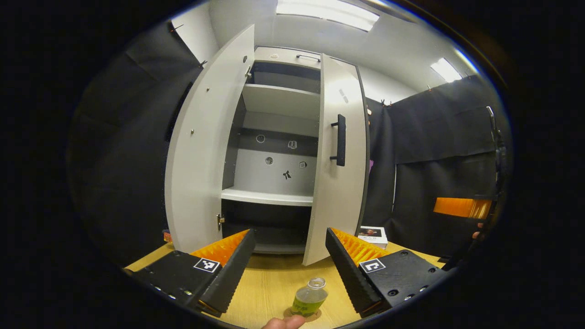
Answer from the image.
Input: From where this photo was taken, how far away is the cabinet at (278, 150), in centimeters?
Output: 69 centimetres
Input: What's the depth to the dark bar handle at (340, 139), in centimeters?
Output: 37 centimetres
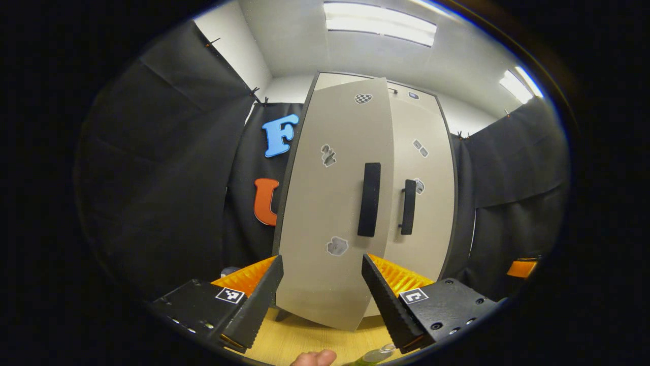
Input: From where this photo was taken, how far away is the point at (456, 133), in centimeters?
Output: 89 centimetres
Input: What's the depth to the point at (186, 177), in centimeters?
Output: 56 centimetres
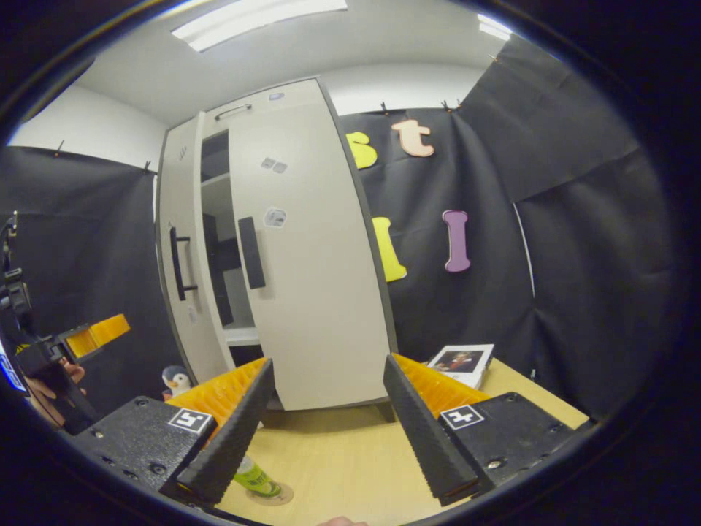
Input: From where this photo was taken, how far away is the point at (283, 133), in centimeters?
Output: 46 centimetres
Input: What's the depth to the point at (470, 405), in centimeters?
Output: 7 centimetres
